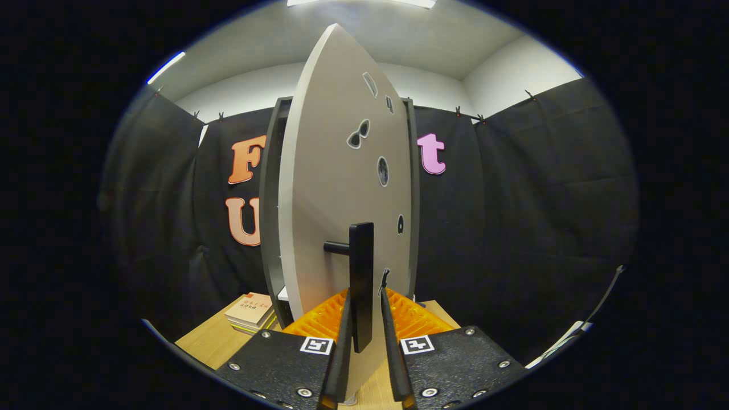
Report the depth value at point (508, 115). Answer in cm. Approximately 73.4 centimeters.
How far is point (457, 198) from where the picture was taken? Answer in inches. Depth: 39.4 inches.
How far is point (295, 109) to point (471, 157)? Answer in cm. Roughly 118.0 centimeters.
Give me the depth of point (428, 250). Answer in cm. The camera is 100.4 centimeters from point (428, 250).
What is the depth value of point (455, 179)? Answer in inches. 39.4 inches.
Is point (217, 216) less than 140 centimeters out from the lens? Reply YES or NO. YES
